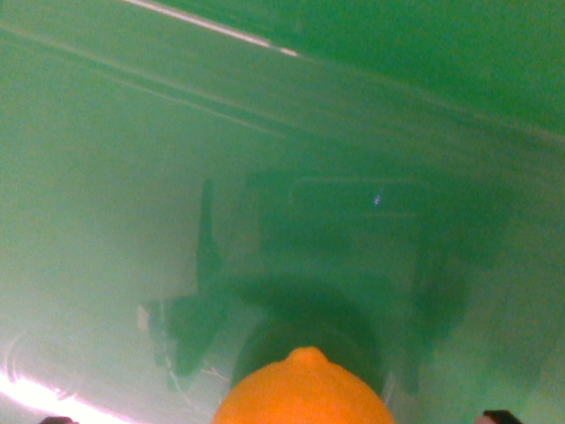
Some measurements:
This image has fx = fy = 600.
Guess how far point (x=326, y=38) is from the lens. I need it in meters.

around 0.182 metres

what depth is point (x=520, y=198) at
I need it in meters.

around 0.182 metres

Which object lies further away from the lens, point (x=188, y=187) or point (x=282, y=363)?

point (x=188, y=187)

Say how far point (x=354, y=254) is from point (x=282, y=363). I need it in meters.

around 0.042 metres

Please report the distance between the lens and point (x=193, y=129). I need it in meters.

around 0.184 metres

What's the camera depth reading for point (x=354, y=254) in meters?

around 0.184 metres

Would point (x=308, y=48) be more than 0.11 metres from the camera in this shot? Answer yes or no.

yes

